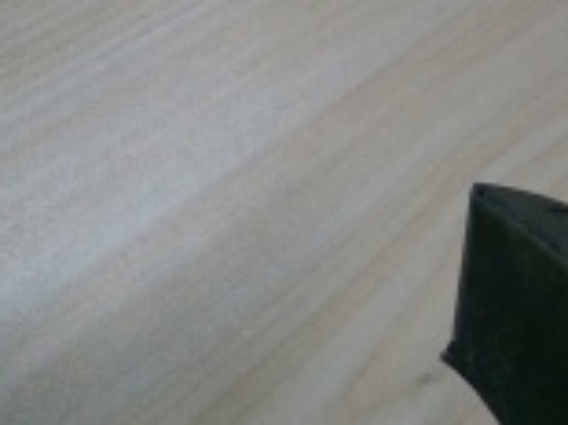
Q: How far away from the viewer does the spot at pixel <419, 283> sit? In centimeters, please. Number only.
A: 14.1
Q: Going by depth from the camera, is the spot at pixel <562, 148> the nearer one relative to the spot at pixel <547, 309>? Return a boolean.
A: false
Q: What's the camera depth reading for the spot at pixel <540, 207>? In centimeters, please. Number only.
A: 9.2
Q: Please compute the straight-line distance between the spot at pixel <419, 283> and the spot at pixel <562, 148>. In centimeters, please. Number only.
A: 4.9
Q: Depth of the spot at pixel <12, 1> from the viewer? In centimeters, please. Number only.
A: 13.7
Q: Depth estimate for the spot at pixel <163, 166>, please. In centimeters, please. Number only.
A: 13.4
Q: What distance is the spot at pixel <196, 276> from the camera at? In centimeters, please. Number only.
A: 12.6
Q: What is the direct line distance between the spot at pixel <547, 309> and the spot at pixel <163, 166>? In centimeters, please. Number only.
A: 6.9
